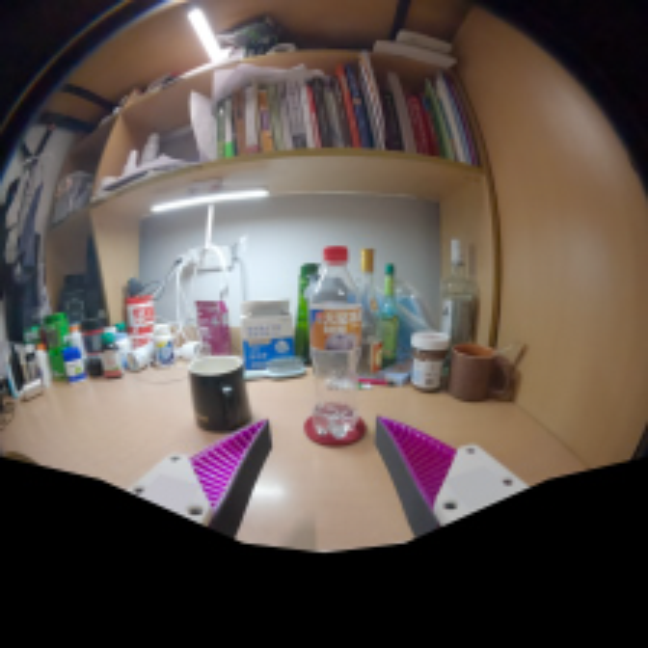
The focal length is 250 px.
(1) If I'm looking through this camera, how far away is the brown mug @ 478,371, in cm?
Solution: 39.9 cm, roughly.
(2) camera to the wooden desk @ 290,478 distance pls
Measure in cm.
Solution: Roughly 25.6 cm from the viewpoint.
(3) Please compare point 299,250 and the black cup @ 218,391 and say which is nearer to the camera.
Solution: The black cup @ 218,391, it seems.
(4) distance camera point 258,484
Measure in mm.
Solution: Roughly 240 mm.
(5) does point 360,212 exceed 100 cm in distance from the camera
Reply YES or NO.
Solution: NO.
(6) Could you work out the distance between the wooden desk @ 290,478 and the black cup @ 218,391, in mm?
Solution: Straight line: 156 mm.
